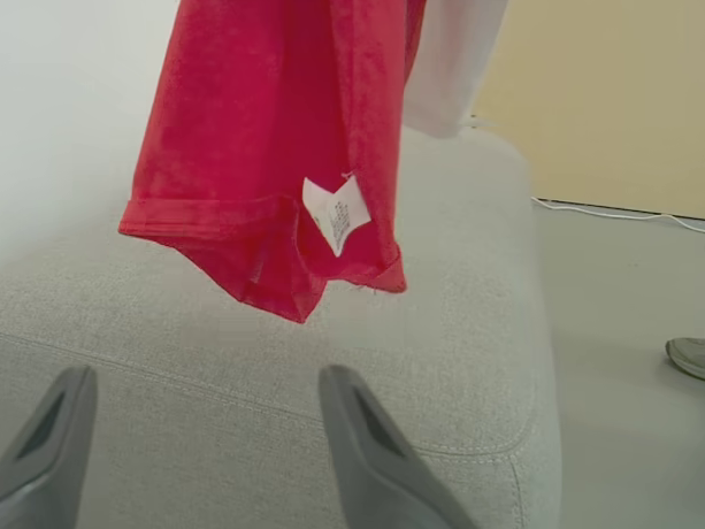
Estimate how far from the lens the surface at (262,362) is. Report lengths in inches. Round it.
Along the camera's viewing axis, the surface at (262,362) is 16 in out.

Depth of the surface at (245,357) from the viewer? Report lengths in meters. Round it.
Seen from the camera, the surface at (245,357) lies at a depth of 0.40 m.

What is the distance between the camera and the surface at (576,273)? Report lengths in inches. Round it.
The camera sees the surface at (576,273) at a depth of 57 in.

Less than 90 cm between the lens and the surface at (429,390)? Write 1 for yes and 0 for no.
1

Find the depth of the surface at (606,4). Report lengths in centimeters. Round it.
The z-distance from the camera to the surface at (606,4) is 165 cm.

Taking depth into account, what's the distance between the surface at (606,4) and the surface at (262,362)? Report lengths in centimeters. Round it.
The surface at (606,4) and the surface at (262,362) are 161 cm apart.

